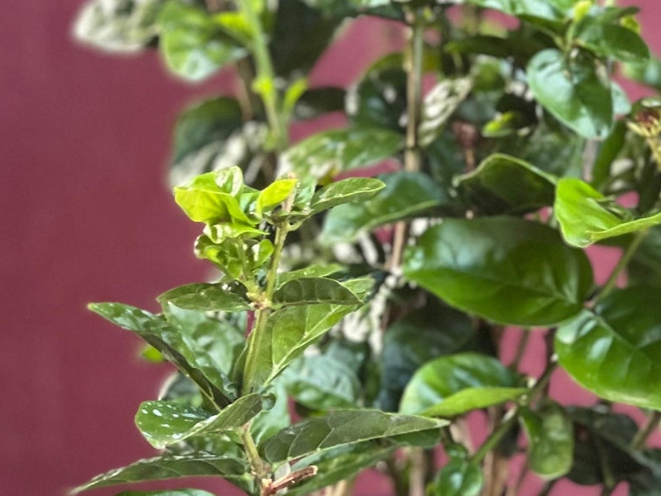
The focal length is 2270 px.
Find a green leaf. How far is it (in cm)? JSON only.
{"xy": [501, 270], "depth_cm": 64.8}
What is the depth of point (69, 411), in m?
0.976
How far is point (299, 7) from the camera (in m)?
0.728
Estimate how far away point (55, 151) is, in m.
0.969
